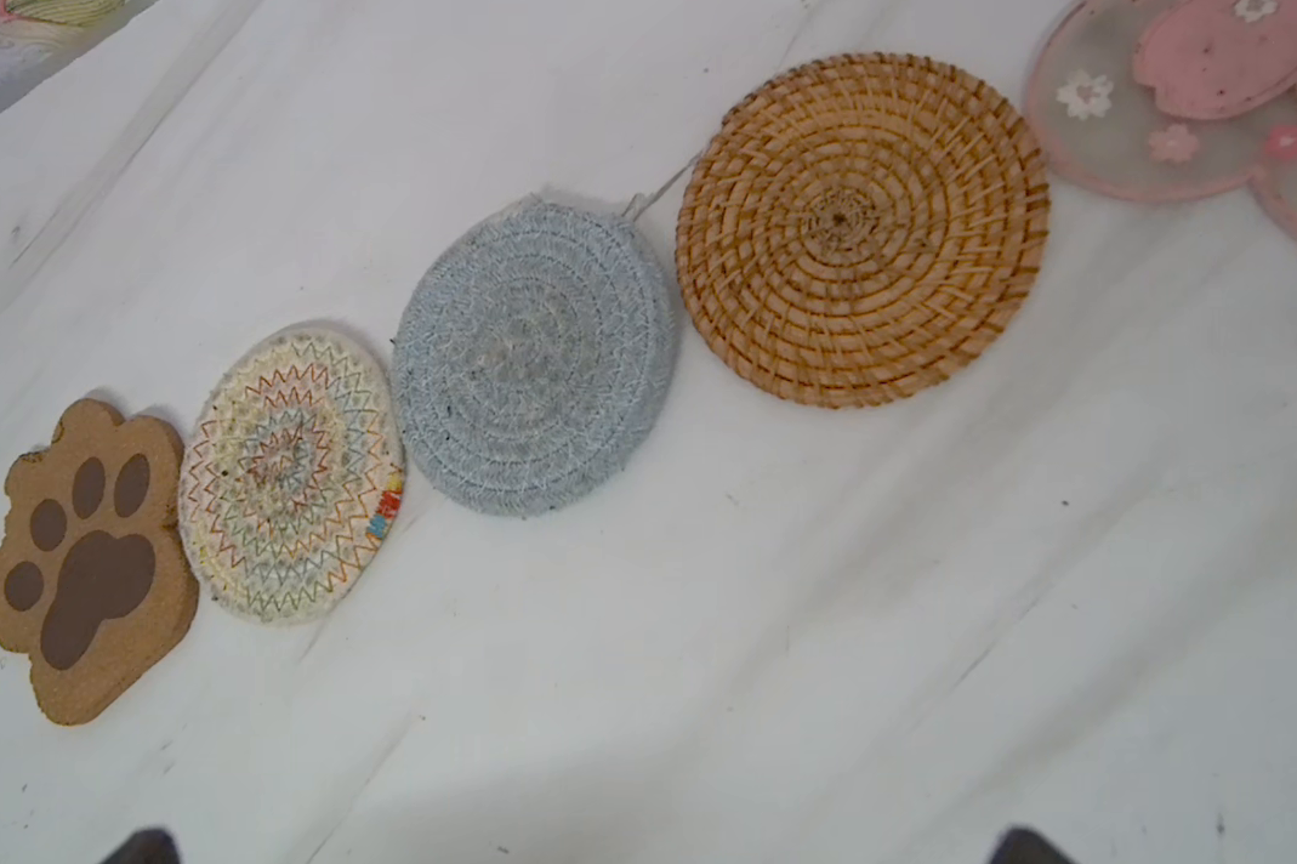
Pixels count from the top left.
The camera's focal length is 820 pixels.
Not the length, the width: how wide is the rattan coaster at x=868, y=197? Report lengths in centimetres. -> 10.6 cm
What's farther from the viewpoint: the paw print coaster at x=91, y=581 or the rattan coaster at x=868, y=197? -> the paw print coaster
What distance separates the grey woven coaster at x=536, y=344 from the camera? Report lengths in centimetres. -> 28.0 cm
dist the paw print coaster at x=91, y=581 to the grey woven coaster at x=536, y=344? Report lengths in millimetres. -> 215 mm
